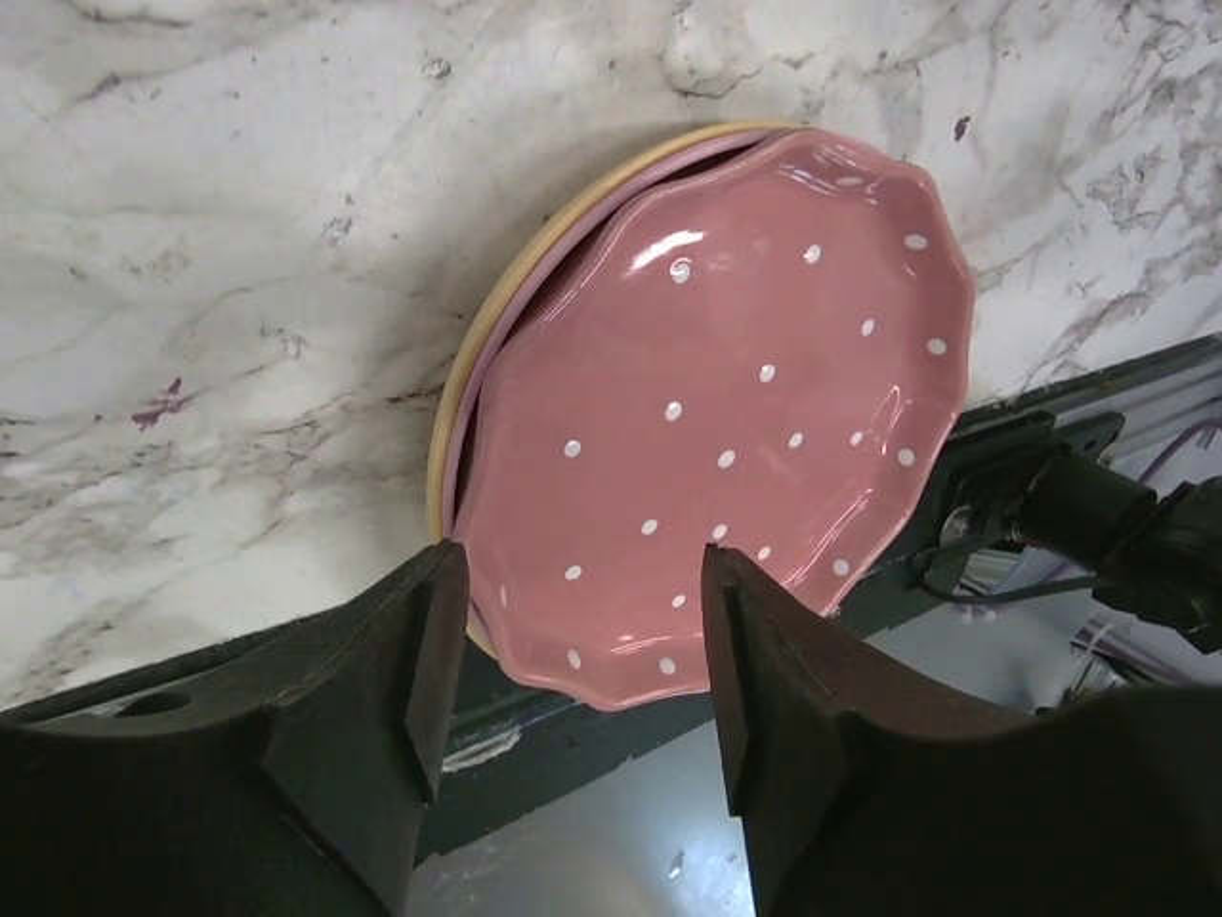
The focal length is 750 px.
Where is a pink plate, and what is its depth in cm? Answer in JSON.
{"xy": [745, 373], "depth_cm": 23.7}
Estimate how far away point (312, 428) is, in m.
0.199
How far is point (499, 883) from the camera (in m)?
0.357
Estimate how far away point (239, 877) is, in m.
0.064
